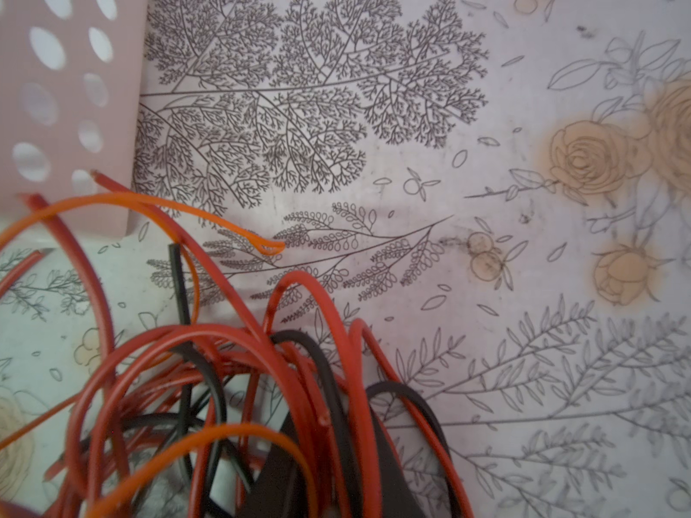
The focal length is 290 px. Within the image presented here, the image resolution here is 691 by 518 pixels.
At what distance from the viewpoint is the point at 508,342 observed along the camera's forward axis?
10.1cm

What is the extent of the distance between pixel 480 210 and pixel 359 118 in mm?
55

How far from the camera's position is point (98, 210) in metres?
0.089

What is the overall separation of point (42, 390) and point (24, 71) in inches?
3.95

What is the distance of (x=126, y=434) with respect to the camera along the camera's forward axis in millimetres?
93

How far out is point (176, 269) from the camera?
0.096 m

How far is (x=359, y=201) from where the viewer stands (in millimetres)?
107

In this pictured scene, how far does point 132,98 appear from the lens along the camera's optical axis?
0.339 feet

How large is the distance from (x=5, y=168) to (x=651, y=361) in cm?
18.8

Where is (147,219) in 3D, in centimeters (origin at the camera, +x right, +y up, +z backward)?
(-7.6, 1.4, -10.7)

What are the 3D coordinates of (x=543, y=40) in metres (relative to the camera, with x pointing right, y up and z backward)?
(0.075, 0.078, -0.113)

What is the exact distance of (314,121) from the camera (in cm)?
11.0

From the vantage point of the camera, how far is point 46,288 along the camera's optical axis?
10.4 centimetres

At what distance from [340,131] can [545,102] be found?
0.076m
